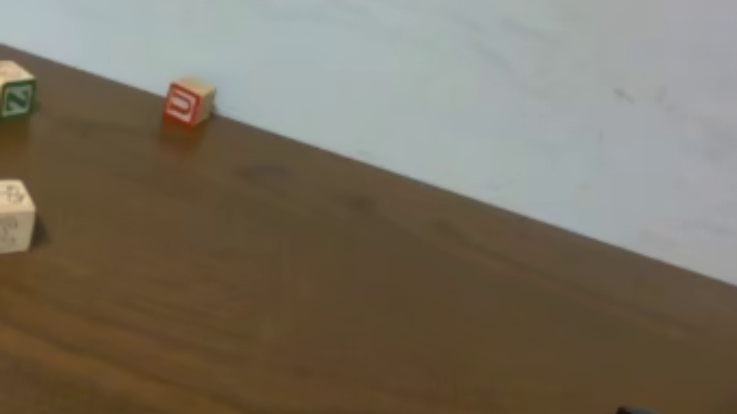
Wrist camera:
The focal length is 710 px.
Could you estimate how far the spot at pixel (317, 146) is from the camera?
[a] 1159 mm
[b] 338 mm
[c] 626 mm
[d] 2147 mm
[c]
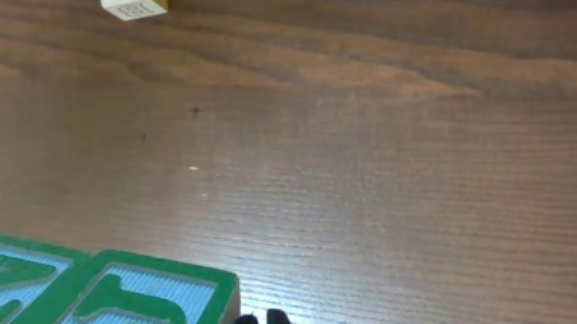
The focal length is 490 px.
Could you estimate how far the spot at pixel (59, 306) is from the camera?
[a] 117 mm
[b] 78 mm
[b]
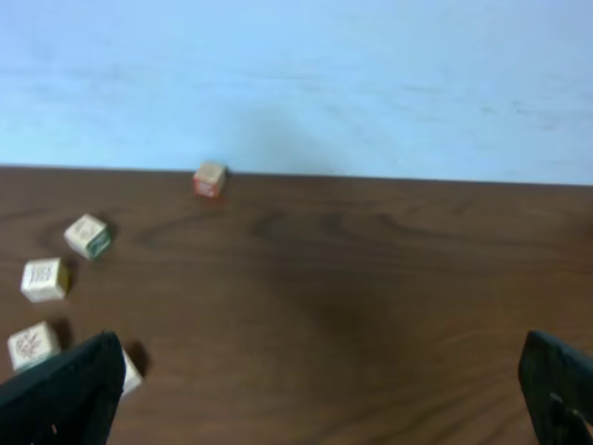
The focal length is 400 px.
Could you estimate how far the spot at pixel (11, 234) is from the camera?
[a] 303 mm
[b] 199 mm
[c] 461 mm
[c]
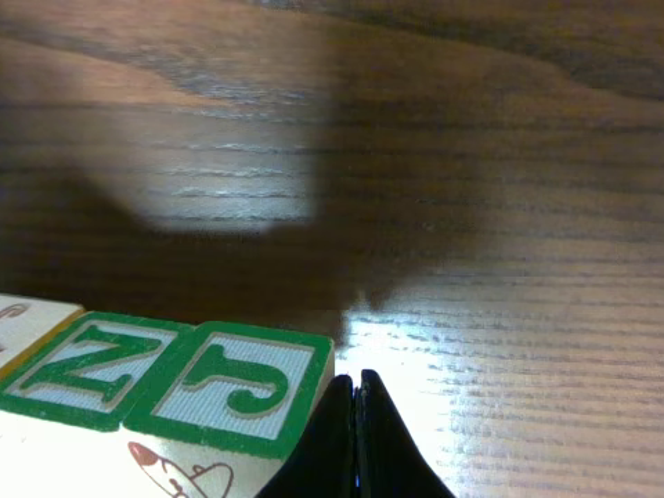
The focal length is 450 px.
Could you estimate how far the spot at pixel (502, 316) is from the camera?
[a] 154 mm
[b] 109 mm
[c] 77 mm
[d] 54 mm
[b]
